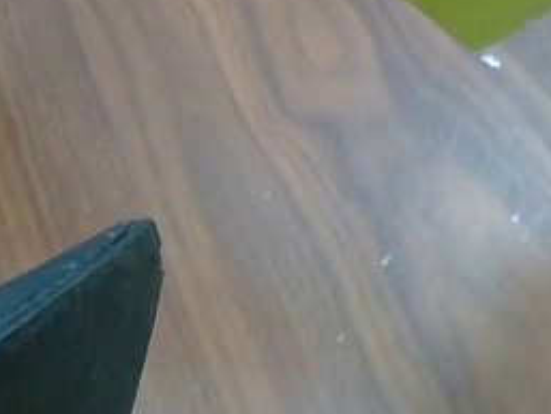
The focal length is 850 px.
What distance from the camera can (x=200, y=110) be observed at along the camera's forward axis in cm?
35.1

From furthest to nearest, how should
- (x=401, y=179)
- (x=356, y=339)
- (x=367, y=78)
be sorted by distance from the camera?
(x=367, y=78) → (x=401, y=179) → (x=356, y=339)

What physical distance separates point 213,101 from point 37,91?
0.088m

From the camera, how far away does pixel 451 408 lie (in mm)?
262

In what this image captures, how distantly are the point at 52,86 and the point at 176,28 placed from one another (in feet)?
0.199

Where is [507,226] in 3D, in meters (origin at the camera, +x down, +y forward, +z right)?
(0.007, 0.281, 0.079)

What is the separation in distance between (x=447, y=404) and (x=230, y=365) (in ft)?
0.249

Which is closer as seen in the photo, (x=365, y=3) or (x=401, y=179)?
(x=401, y=179)

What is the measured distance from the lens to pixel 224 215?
0.324 meters

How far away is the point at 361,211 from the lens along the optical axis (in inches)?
11.98

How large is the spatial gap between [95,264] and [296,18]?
0.810ft

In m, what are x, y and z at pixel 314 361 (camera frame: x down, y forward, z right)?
(0.051, 0.286, 0.013)

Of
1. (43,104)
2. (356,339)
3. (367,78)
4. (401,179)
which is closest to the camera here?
(356,339)

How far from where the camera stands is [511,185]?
28.7 cm

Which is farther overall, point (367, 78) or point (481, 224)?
point (367, 78)

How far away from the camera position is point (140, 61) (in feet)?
1.233

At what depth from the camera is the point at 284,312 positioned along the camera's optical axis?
0.298 m

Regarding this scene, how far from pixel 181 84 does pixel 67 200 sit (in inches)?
2.56

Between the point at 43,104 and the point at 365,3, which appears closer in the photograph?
the point at 365,3

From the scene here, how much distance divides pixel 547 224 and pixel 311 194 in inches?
3.43

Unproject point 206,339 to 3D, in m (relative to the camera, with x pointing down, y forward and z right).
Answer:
(0.045, 0.304, -0.023)

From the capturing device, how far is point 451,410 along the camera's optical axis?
0.859 ft

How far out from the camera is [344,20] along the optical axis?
347mm
